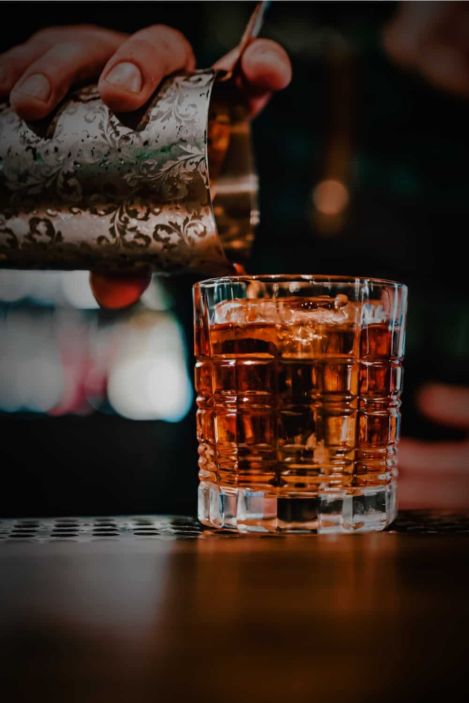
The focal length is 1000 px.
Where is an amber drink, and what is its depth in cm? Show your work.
Pixel: (297, 402)
Edge pixels: (295, 531), (301, 275)
Apparent span = sqrt((301 - 295)^2 + (531 - 275)^2) = 256 px
Real span: about 9.7 cm
Distance = focal length * real span / apparent span = 1000 * 9.7 / 256 = 37.9 cm
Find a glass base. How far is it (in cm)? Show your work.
Pixel: (297, 510)
Edge pixels: (198, 510), (397, 511)
Apparent span = sqrt((397 - 198)^2 + (511 - 510)^2) = 199 px
Real span: about 7.5 cm
Distance = focal length * real span / apparent span = 1000 * 7.5 / 199 = 37.7 cm
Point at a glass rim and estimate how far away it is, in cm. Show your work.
Pixel: (298, 278)
Edge pixels: (198, 282), (406, 286)
Apparent span = sqrt((406 - 198)^2 + (286 - 282)^2) = 208 px
Real span: about 7.9 cm
Distance = focal length * real span / apparent span = 1000 * 7.9 / 208 = 38.0 cm
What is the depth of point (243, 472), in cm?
38.2
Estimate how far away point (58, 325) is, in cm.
49.7
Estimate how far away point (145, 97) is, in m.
0.427
